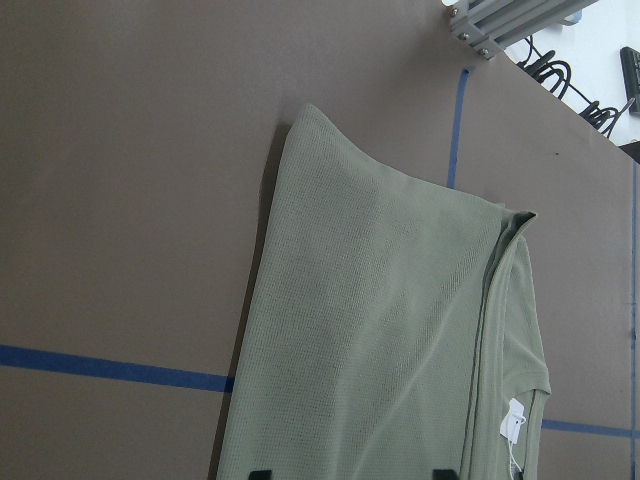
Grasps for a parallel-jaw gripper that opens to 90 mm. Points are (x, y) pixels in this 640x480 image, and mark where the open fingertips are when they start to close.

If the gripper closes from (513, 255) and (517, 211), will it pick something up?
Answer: No

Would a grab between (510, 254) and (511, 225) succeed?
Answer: No

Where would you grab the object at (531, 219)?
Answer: [[502, 219], [527, 247]]

